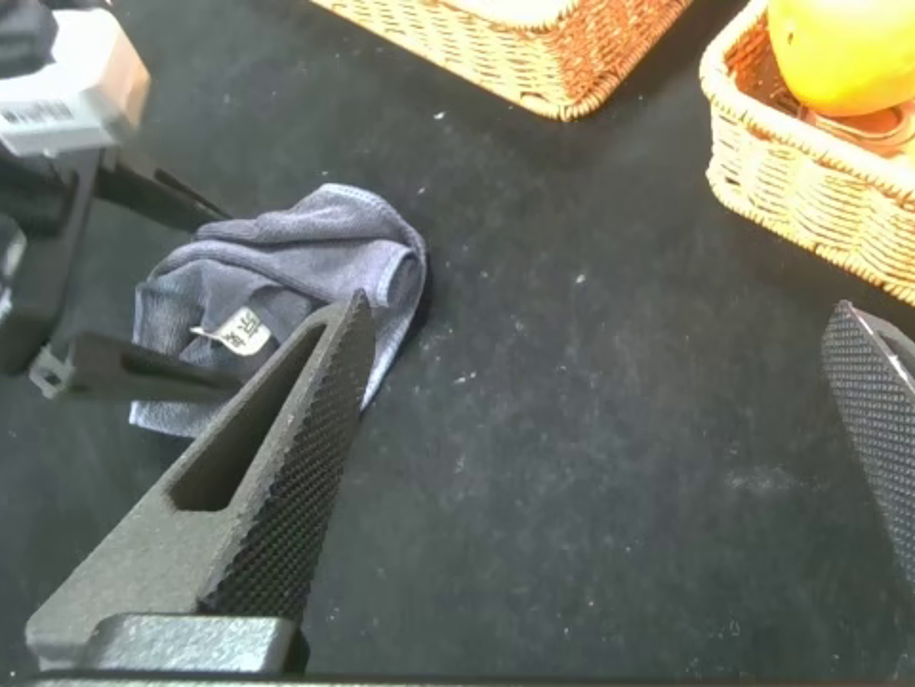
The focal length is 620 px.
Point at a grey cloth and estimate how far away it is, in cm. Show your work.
Location: (279, 264)
Edge pixels: (169, 254), (415, 309)
Size in the image = sqrt((415 - 169)^2 + (309 - 254)^2) = 252 px
True size ≈ 12.0 cm
Distance from the camera = focal length * true size / size in the image = 620 * 12.0 / 252 = 29.5 cm
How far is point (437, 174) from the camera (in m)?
0.359
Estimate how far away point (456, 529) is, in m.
0.270
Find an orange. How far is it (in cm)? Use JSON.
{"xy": [864, 50], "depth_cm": 21.1}
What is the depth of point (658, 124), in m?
0.331
